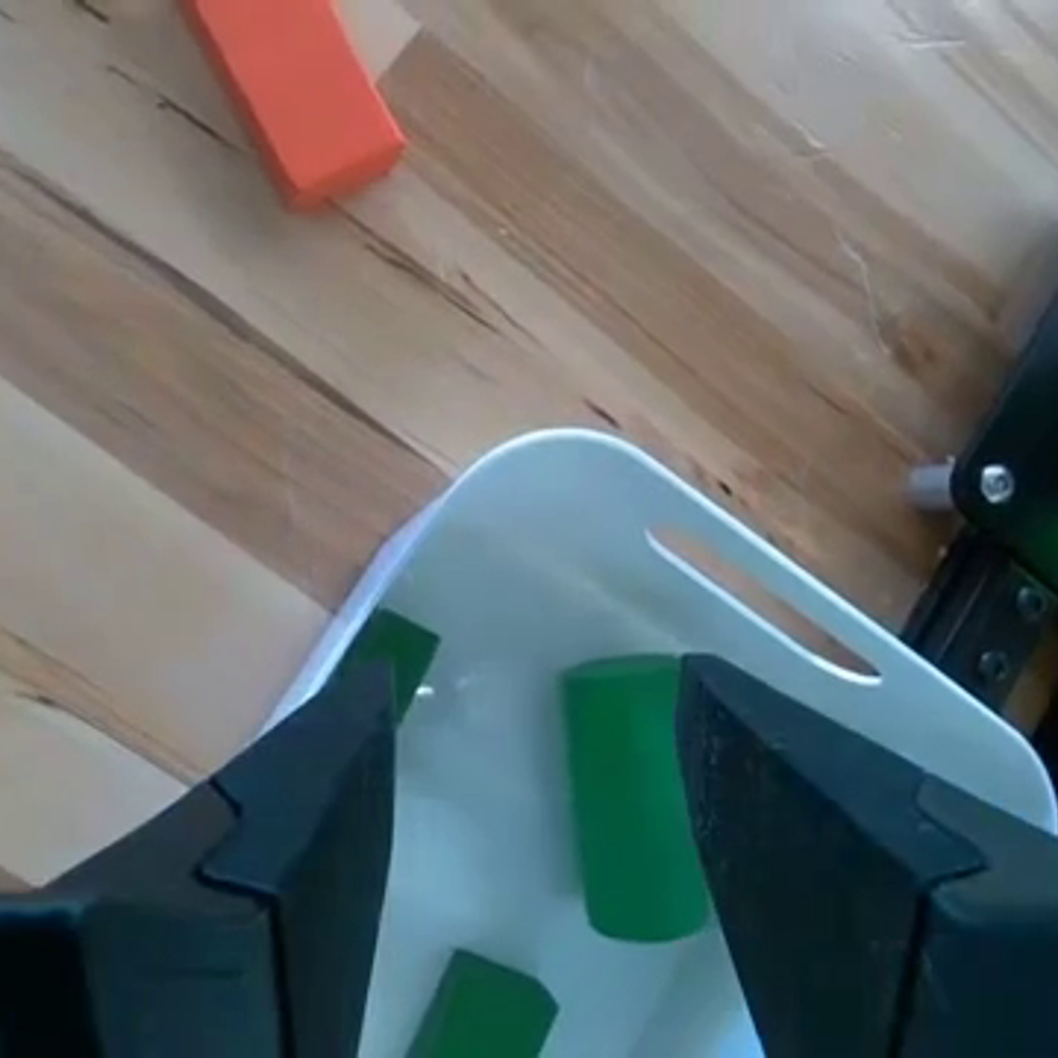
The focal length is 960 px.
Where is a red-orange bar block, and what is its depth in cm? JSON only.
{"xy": [315, 116], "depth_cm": 21.8}
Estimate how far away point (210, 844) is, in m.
0.065
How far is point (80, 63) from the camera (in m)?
0.221
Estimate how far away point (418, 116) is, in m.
0.241
